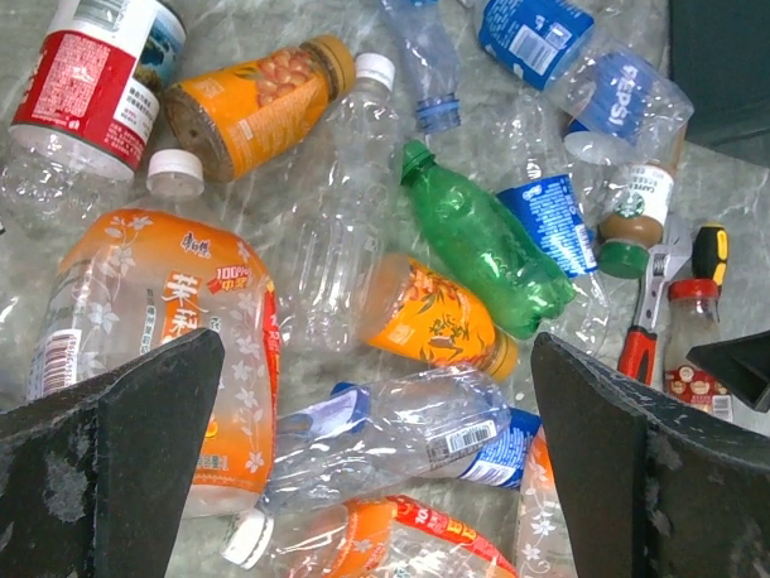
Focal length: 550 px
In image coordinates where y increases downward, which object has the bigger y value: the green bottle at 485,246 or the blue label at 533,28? the green bottle
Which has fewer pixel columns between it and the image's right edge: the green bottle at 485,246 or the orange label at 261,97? the green bottle
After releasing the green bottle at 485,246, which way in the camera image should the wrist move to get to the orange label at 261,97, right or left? left
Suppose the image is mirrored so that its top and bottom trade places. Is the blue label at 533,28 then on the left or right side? right
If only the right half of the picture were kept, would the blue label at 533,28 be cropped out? no
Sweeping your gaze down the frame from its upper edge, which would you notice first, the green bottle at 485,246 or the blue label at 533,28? the blue label
